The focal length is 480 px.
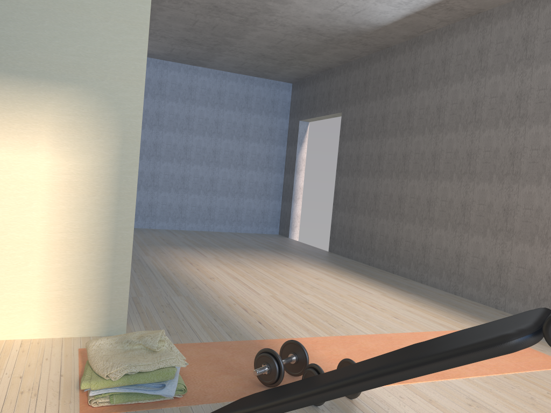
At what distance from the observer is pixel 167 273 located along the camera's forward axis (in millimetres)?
4499

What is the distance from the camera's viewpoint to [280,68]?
25.0ft

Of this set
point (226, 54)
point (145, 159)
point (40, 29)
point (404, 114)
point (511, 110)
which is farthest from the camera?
point (145, 159)

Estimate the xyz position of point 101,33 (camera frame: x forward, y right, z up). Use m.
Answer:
(2.55, -0.93, 0.92)

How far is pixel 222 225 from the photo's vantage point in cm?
838

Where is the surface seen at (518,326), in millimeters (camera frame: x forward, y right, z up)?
(1043, 532, -262)

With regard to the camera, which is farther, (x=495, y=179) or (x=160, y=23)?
(x=160, y=23)

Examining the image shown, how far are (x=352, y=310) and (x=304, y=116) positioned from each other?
496cm

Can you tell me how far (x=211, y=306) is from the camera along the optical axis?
3.48m

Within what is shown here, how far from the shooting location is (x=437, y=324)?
357 cm

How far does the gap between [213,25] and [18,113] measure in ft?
12.4

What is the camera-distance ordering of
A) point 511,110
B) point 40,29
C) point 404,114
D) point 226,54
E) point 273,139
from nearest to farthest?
1. point 40,29
2. point 511,110
3. point 404,114
4. point 226,54
5. point 273,139

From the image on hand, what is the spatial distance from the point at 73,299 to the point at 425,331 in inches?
90.6

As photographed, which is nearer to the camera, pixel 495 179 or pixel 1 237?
pixel 1 237

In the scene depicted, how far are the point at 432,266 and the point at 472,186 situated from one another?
3.13ft

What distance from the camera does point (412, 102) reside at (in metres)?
5.50

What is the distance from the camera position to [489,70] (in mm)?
4490

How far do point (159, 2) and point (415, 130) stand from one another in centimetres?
315

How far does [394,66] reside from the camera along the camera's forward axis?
19.3ft

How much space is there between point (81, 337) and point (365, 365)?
1.85 metres

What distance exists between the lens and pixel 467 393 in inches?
91.8

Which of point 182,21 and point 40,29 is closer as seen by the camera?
point 40,29

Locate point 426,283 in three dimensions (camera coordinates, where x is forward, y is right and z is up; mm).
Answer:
(5089, 1615, -823)
